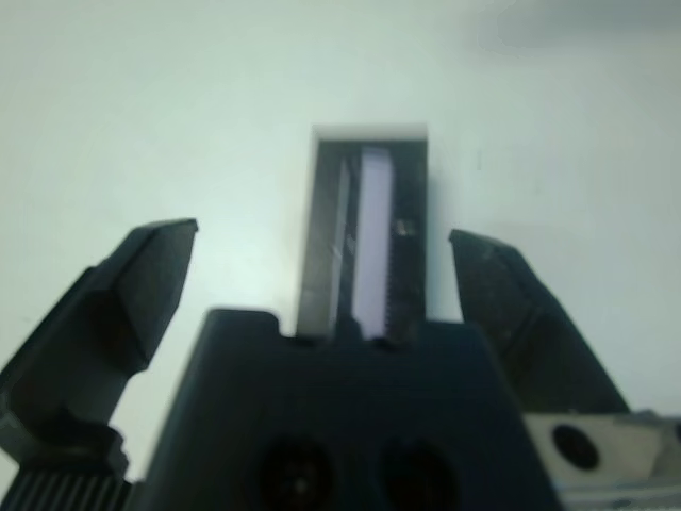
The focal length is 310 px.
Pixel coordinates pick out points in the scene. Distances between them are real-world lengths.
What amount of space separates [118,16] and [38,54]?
8.2 centimetres

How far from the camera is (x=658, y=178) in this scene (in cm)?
15.1

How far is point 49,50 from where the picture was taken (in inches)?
10.16

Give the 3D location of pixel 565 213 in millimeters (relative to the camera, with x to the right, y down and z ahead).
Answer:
(120, -22, 155)

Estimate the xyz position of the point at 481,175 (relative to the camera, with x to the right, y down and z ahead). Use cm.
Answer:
(8.4, -4.4, 16.8)

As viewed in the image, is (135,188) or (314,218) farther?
(135,188)

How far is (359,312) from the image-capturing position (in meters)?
0.138

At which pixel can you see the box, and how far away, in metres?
(367, 225), 0.149 metres

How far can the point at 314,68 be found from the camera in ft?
0.666

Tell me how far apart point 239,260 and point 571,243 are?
0.562 feet

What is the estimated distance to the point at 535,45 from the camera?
0.179 meters

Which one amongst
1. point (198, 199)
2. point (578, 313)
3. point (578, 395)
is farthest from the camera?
point (198, 199)

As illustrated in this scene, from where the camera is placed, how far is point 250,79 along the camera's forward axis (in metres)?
0.210

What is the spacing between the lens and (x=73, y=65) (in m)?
0.247

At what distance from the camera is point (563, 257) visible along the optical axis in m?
0.151

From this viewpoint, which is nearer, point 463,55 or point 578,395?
point 578,395

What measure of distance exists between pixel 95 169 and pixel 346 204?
18.3 cm

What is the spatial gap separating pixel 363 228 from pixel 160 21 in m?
0.241
